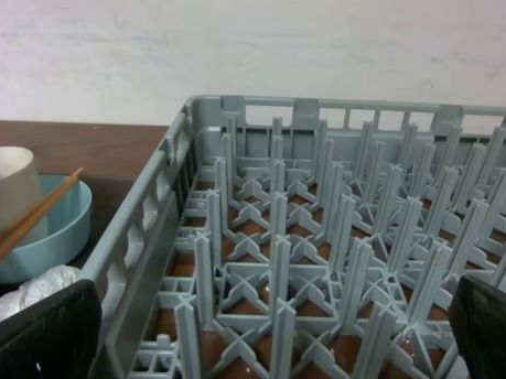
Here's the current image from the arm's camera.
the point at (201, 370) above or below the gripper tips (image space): below
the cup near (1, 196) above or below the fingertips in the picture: above
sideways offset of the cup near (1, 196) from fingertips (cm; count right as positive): -21.2
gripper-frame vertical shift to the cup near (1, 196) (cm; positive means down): 5.7
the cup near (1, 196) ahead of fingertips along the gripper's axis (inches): 6.9
